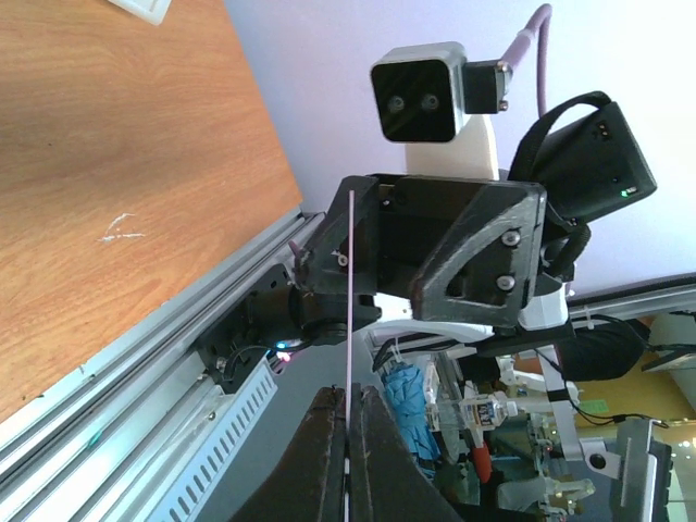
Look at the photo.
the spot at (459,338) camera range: 54.4 centimeters
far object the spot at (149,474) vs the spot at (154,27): the spot at (154,27)
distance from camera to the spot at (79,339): 31.2 centimeters
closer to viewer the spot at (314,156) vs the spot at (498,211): the spot at (498,211)
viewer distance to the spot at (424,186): 21.8 centimeters
